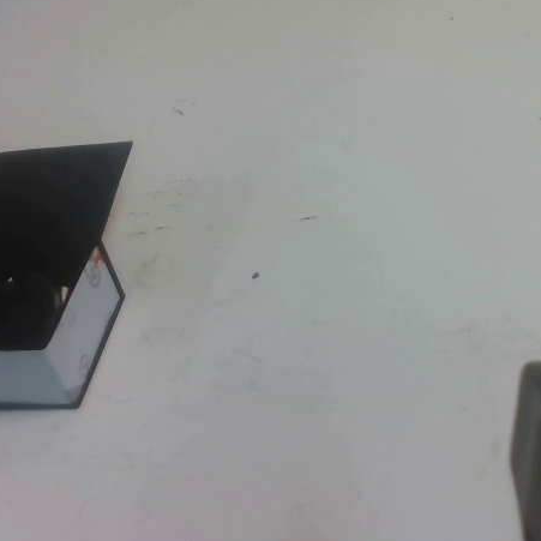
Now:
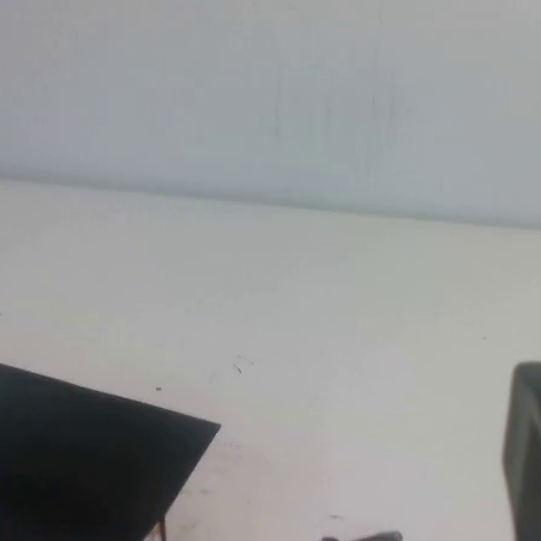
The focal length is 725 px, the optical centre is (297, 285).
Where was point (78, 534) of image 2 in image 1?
[10, 276]
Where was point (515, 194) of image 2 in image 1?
out of view
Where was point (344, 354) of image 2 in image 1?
[296, 71]
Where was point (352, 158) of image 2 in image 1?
out of view
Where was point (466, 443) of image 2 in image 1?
[444, 119]
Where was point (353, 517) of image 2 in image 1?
[328, 214]
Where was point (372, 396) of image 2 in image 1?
[333, 102]
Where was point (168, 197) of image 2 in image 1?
out of view
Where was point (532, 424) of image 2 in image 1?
on the gripper
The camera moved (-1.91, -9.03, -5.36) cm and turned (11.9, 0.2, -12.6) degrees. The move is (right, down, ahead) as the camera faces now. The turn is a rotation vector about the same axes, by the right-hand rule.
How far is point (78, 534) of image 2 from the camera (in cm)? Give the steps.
In image 1: (10, 276)
Lens distortion: small
With the camera's turn undone = (10, 276) rotated by (-11.9, -0.2, 12.6) degrees = (-3, 363)
Disparity in y = 363 - 534 = -171 px
Pixels from centre = 363 - 285 = 78 px
Depth = (focal length · move down - pixels from centre · move ahead) / disparity = (725 · (-9.03) - 78 · (-5.36)) / (-171) = (-6546.75 - (-418.08)) / (-171) = -6128.67 / (-171) = 35.8 cm
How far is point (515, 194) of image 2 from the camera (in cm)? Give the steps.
In image 1: out of view, so can't triangulate
Depth by eye ≈ 72.8 cm
